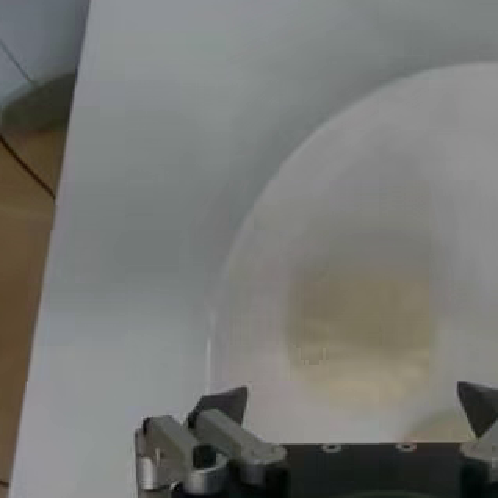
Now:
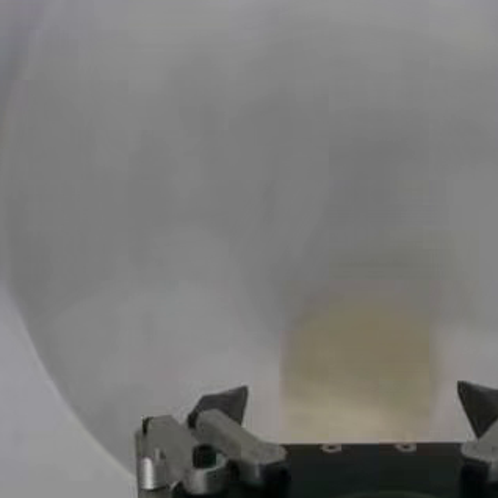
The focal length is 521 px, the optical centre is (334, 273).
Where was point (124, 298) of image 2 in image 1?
[277, 404]
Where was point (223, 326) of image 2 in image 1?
[351, 436]
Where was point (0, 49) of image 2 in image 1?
[219, 195]
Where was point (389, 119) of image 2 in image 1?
out of view
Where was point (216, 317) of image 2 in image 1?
[348, 428]
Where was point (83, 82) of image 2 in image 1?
[278, 228]
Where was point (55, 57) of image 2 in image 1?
[260, 206]
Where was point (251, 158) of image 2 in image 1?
[398, 301]
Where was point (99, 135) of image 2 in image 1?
[282, 270]
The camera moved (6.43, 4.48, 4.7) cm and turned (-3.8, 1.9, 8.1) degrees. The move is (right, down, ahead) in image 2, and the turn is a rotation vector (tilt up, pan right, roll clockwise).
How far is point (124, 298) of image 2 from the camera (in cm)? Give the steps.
In image 1: (277, 404)
Lens distortion: small
With the camera's turn undone = (277, 404) rotated by (3.8, -1.9, -8.1) degrees = (277, 376)
Disparity in x = 277 − 124 = 153 px
Pixels from centre = 277 − 334 = -57 px
Depth = (focal length × move right − pixels from centre × move ahead) / disparity = (521 × 6.43 − (-57) × 4.7) / 153 = (3350.03 − (-267.9)) / 153 = 3617.93 / 153 = 23.6 cm
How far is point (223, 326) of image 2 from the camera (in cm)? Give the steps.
In image 1: (351, 436)
Lens distortion: small
With the camera's turn undone = (351, 436) rotated by (3.8, -1.9, -8.1) degrees = (354, 396)
Disparity in x = 354 − 223 = 131 px
Pixels from centre = 354 − 334 = 20 px
Depth = (focal length × move right − pixels from centre × move ahead) / disparity = (521 × 6.43 − 20 × 4.7) / 131 = (3350.03 − 94) / 131 = 3256.03 / 131 = 24.9 cm
